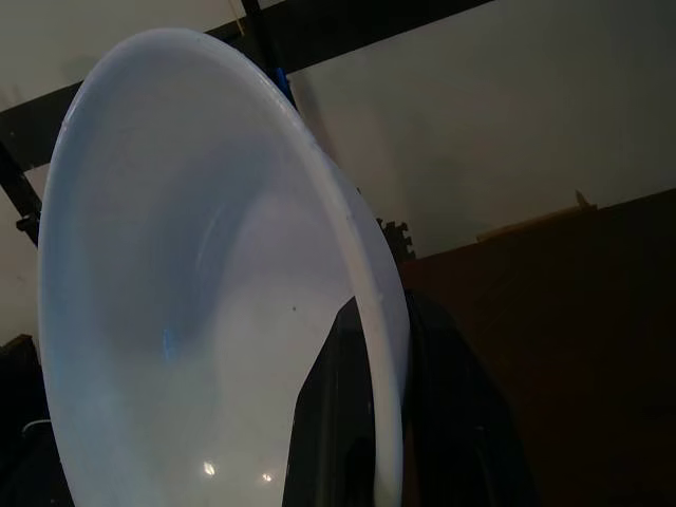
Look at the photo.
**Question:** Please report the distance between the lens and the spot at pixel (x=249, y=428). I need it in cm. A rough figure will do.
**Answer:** 15

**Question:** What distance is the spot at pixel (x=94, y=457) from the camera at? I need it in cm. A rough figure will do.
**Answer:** 15

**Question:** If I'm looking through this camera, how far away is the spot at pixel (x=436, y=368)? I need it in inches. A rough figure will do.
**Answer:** 3

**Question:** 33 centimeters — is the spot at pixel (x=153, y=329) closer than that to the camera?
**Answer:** yes

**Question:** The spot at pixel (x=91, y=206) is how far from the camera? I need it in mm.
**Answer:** 143

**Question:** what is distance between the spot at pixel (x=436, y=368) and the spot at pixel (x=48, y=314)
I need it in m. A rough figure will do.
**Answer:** 0.15

